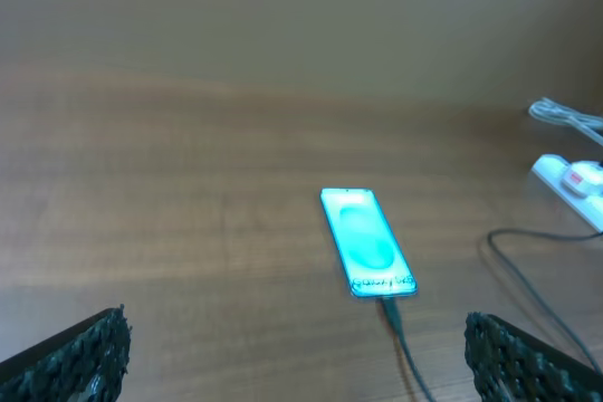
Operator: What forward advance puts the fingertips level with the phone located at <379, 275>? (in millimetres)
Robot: Roughly 217mm ahead of the tips.
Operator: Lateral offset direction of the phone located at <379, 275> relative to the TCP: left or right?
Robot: It's right for the phone located at <379, 275>.
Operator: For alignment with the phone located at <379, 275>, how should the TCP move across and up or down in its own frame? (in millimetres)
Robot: Move 73mm to the right and 148mm down.
